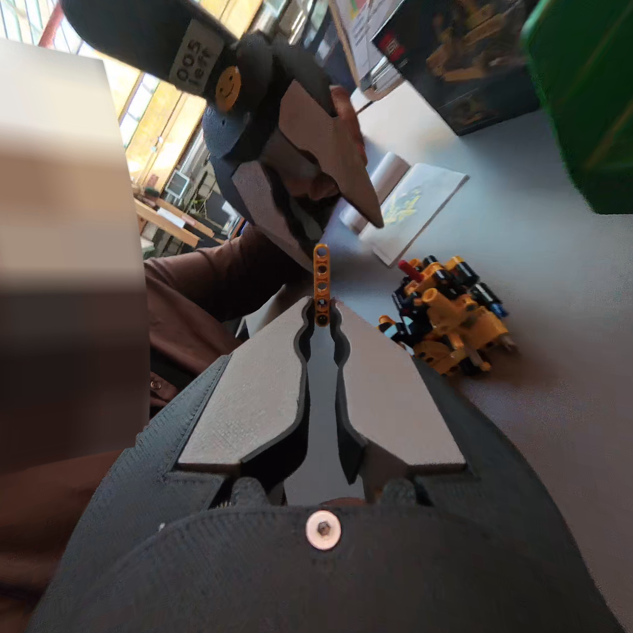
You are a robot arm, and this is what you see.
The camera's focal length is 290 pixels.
the open instruction booklet at (415, 206) depth (mm): 302
the grey table at (540, 301) depth (mm): 154
pixel (287, 484) depth (mm): 258
pixel (340, 174) depth (mm): 162
the half-built yellow-and-black lego vehicle at (447, 316) depth (mm): 148
the dark set box at (460, 51) depth (mm): 224
further back: pixel (377, 416) or pixel (25, 23): pixel (25, 23)
pixel (198, 301) distance from lens (mm): 490
